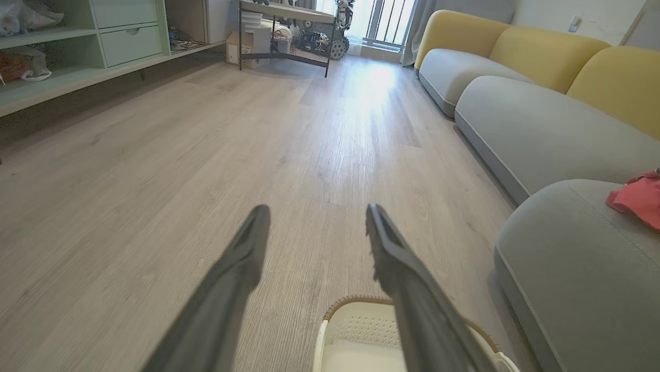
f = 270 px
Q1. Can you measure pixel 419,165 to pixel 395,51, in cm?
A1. about 288.7 centimeters

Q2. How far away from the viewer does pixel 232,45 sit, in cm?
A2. about 201.9 centimeters

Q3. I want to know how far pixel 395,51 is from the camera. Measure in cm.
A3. about 351.4 centimeters

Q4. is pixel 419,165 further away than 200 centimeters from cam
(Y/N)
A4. N

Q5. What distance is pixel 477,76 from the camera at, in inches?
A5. about 66.1 inches

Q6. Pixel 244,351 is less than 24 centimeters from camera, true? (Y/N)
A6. N

